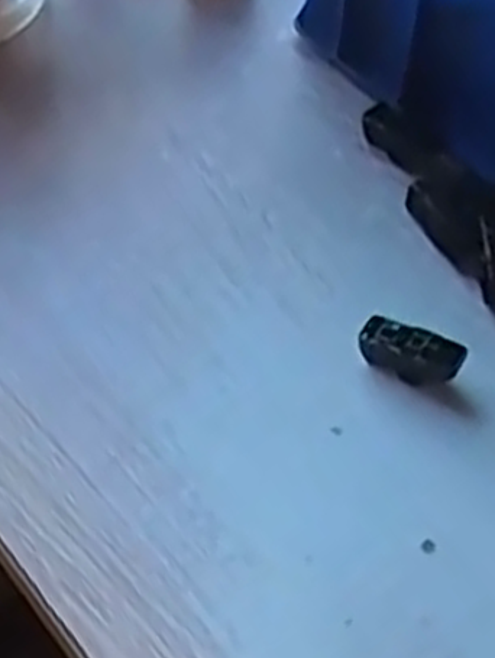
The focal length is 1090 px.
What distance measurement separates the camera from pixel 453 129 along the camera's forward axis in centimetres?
56.2

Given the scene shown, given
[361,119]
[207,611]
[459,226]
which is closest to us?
[207,611]

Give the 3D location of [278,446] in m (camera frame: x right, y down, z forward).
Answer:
(0.013, 0.051, 0.470)

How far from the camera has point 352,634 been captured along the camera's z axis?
1.368 feet

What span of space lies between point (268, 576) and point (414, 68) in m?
0.28

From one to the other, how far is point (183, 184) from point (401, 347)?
150mm

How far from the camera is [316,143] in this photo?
23.41 inches

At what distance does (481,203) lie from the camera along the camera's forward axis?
54.8 cm

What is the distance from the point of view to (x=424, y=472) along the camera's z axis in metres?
0.47

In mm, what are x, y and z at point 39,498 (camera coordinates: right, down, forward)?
(-87, 71, 449)

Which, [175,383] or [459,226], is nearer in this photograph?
[175,383]

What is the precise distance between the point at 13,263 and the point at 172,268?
0.256 ft

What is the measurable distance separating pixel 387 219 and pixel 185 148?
11.3 centimetres

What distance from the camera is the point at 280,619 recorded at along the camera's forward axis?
16.45 inches

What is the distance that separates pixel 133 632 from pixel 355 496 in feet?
0.36

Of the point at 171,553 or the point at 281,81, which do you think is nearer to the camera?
the point at 171,553

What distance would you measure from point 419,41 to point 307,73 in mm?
85

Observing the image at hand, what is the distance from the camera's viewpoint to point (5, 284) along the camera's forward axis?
52.5 cm

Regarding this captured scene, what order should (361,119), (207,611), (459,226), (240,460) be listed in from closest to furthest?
1. (207,611)
2. (240,460)
3. (459,226)
4. (361,119)

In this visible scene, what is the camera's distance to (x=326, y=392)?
490mm

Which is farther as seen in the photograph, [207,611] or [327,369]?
[327,369]

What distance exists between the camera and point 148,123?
597 mm

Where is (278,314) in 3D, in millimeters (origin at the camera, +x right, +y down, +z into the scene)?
(14, -6, 518)
